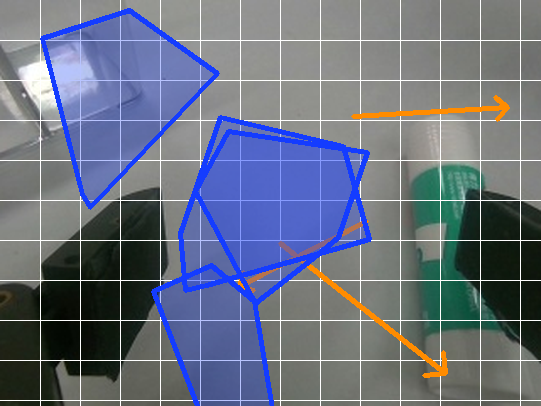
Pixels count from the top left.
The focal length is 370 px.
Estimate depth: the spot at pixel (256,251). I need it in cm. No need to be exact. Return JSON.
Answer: {"answer_cm": 13}
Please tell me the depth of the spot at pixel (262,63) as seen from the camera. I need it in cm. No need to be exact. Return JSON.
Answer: {"answer_cm": 18}
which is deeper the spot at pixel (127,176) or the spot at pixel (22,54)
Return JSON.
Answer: {"answer": "spot at pixel (22,54)"}
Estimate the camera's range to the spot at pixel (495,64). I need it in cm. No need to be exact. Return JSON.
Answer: {"answer_cm": 21}
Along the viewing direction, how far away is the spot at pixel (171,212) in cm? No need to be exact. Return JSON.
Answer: {"answer_cm": 13}
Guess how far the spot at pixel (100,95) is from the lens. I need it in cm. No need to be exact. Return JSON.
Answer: {"answer_cm": 16}
